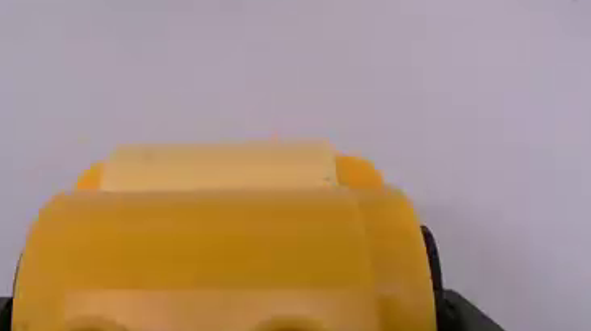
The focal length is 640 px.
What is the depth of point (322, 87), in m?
0.135
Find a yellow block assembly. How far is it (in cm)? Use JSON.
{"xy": [225, 309], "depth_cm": 7.0}
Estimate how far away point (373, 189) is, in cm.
8.6
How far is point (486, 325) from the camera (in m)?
0.078
